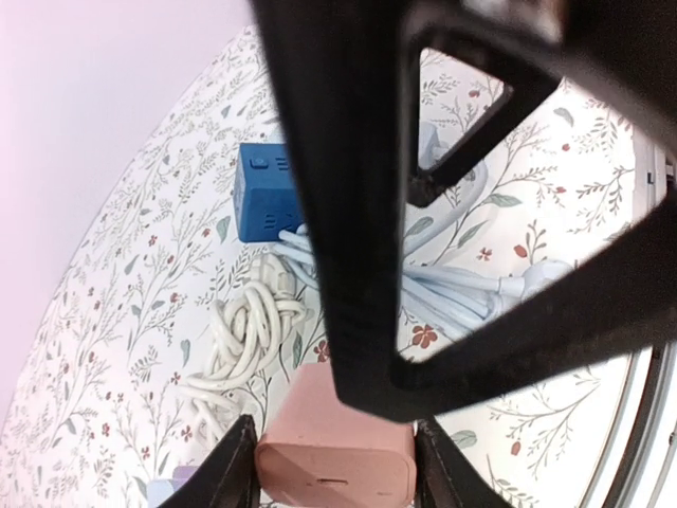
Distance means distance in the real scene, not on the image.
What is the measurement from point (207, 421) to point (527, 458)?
0.214 m

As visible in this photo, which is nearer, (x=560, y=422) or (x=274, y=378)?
(x=560, y=422)

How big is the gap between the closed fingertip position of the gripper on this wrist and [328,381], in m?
0.019

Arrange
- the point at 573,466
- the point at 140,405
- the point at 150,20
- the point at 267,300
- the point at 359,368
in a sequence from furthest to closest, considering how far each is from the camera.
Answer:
the point at 150,20, the point at 140,405, the point at 267,300, the point at 573,466, the point at 359,368

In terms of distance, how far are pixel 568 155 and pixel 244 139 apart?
1.182 feet

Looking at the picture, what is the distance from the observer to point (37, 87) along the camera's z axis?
39.4 cm

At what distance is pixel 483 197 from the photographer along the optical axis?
25.6 cm

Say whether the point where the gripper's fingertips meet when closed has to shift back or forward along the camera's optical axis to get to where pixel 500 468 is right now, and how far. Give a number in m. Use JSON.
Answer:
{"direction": "forward", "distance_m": 0.075}

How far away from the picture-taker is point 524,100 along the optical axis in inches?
4.41

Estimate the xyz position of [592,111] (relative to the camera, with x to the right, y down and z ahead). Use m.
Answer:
(0.224, -0.119, 0.244)

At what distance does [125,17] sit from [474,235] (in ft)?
2.150

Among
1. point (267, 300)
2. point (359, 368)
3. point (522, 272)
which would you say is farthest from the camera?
point (267, 300)

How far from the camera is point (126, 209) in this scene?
495 mm

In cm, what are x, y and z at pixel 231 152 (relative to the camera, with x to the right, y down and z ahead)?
(-13.0, -11.9, 42.7)

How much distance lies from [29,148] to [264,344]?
518mm

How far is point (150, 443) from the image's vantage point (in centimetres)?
27.5

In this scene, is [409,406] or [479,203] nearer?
[409,406]

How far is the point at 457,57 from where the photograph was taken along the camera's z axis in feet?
0.367

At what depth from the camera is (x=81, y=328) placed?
1.341ft

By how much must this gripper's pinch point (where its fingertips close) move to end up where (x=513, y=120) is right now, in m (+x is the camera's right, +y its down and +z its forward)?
(0.065, -0.100, 0.024)

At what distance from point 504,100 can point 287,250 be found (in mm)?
177

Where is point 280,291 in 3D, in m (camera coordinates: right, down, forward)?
(-0.040, 0.032, 0.264)

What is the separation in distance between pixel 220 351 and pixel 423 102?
29.0 cm

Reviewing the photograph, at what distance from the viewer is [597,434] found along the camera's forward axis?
0.151 meters

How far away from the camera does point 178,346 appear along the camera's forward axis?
12.41 inches

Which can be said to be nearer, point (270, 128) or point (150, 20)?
point (270, 128)

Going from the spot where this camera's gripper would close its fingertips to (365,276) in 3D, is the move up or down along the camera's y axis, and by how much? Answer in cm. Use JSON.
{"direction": "up", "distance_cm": 4.9}
